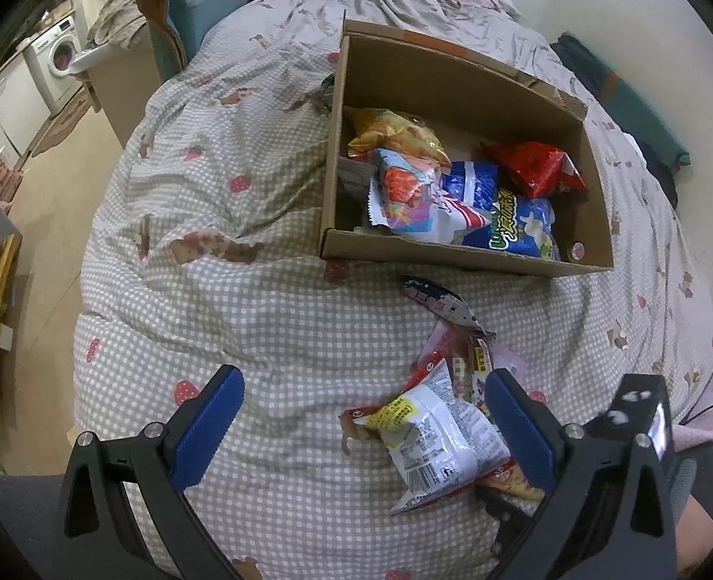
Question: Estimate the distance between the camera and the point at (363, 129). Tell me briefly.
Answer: Looks like 23.0 cm.

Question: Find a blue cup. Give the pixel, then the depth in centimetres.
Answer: I can't tell, because I don't see any blue cup.

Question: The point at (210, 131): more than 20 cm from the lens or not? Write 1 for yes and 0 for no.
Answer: 1

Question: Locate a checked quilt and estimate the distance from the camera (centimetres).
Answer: (250, 287), 20.3 cm

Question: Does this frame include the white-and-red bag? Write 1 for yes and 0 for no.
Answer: 1

